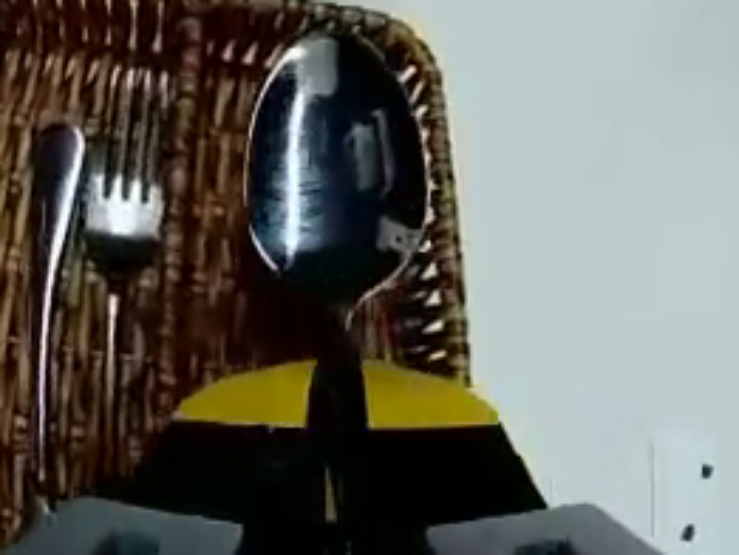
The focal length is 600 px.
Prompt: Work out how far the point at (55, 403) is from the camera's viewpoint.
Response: 18.1 cm

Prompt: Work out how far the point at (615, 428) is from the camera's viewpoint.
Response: 27.5 cm

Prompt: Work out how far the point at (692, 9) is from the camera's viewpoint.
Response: 39.5 cm

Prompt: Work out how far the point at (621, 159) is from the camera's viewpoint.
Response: 31.5 cm

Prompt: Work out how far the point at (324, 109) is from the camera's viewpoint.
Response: 12.8 cm

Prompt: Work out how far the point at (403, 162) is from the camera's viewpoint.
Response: 13.2 cm

